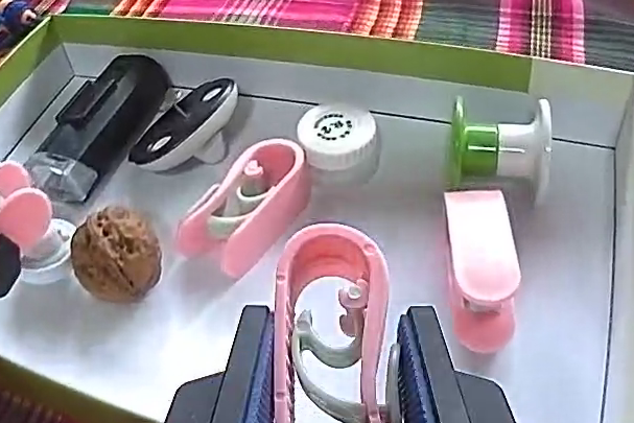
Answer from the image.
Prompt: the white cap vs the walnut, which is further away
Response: The white cap

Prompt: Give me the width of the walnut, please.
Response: ~0.029 m

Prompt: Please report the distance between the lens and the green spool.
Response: ~0.192 m

